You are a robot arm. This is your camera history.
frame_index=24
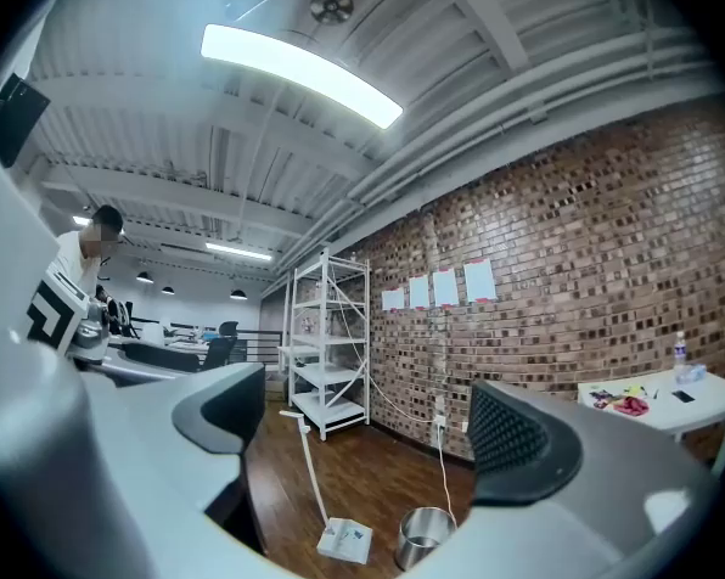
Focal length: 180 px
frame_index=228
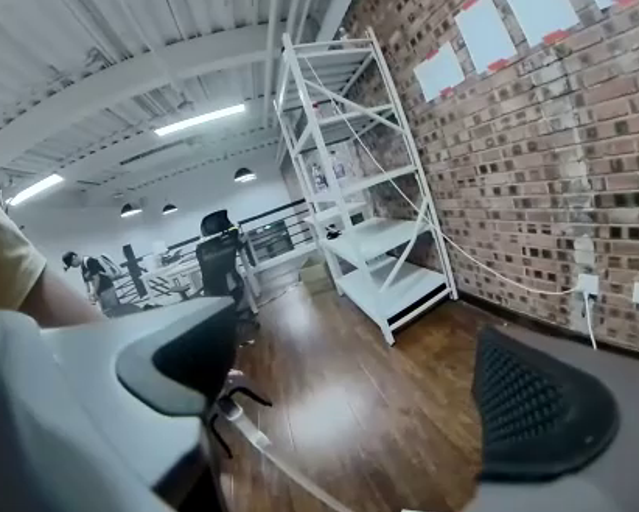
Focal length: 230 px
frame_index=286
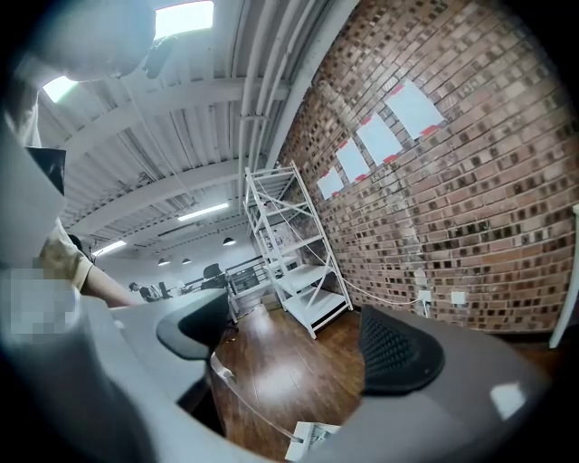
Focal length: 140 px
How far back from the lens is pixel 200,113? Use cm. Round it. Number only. 127
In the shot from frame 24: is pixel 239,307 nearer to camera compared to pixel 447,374 no
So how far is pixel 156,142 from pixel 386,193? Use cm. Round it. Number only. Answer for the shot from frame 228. 425
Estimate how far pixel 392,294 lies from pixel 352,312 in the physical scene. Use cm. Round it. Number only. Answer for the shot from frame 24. 74
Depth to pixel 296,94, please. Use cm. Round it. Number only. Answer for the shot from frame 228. 154
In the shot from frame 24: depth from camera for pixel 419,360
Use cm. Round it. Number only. 158
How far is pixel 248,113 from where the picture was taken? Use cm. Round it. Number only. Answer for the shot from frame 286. 127
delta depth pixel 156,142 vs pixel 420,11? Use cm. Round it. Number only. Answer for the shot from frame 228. 292
